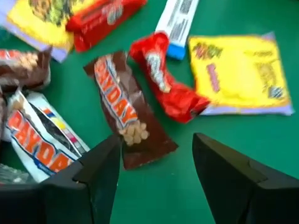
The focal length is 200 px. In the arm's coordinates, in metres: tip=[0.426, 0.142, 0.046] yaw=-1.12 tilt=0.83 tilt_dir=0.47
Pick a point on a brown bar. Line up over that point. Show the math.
Brown bar: pixel (127, 109)
Spot straight below the gripper: (152, 157)
Gap right in the image ≈ -0.016 m
Gap up in the image ≈ 0.028 m
Image right, in the arm's axes = (cos(yaw), sin(yaw)) = (cos(-1.12), sin(-1.12)) = (0.436, -0.900)
Image up, in the arm's axes = (-sin(yaw), cos(yaw)) = (0.900, 0.436)
Move = gap right × image right + gap up × image up = -0.016 × (0.436, -0.900) + 0.028 × (0.900, 0.436) = (0.018, 0.027) m
Goal = tip + move = (0.426, 0.142) + (0.018, 0.027) = (0.444, 0.169) m
Length of the move = √(0.018² + 0.027²) = 0.032 m
Lined up to begin with (within 0.02 m)? 0.032 ≥ 0.02, so no
